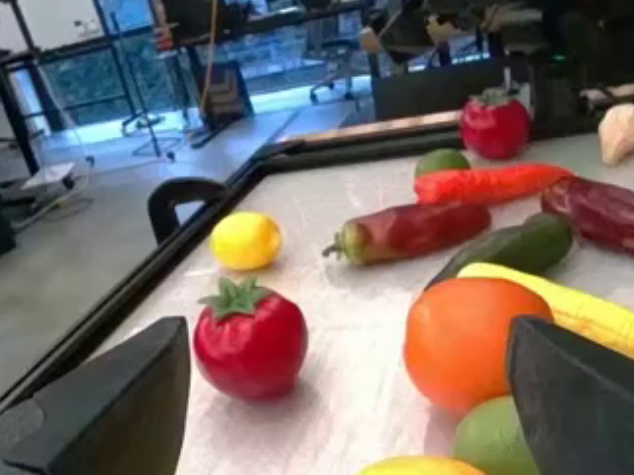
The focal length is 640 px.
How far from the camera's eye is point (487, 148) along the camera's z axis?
2.184ft

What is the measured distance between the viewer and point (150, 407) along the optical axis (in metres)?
0.09

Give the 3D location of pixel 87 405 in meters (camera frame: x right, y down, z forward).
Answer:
(-0.026, 0.019, 0.072)

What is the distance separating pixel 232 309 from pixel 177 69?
4.83m

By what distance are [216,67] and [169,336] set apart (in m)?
5.09

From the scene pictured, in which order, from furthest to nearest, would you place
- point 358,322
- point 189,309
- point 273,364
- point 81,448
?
point 189,309 > point 358,322 > point 273,364 > point 81,448

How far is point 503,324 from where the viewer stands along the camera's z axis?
0.29 metres

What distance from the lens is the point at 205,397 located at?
39.9cm

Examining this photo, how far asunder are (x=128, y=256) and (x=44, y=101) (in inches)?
110.00

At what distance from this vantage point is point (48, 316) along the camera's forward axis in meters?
2.62

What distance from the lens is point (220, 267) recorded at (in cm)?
57.8

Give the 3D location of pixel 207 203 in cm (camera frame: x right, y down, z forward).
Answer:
(-12.5, -3.9, 71.4)

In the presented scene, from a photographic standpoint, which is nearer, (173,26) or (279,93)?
(173,26)

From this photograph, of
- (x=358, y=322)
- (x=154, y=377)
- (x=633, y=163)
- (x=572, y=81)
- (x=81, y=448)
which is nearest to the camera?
(x=81, y=448)

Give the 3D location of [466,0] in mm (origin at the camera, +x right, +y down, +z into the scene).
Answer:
(119, -190, 515)

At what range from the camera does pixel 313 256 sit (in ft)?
1.83

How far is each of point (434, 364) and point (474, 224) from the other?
237 millimetres

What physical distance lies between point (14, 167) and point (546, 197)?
503.1 cm

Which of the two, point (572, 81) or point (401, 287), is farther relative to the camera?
point (572, 81)

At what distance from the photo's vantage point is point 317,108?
4.82 metres

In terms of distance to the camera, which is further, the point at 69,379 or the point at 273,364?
the point at 273,364

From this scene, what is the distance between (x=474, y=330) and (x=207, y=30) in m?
4.55

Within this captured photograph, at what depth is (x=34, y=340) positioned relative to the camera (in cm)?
243.7
